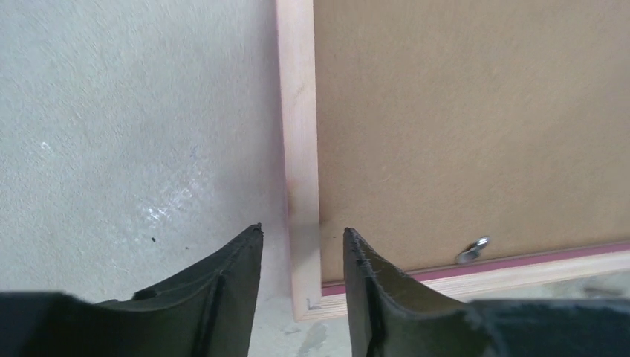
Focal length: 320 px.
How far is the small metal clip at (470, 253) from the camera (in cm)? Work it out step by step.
Actual size ≈ 2.5 cm
Edges: (459, 263), (490, 237)
Size in pixels = √((490 - 459)² + (263 - 237)²) = 40 px
Distance from the camera = focal length · actual size / size in pixels = 320 · 2.5 / 40 = 20.0 cm
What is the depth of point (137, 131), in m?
0.147
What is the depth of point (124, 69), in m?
0.139
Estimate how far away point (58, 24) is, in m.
0.130
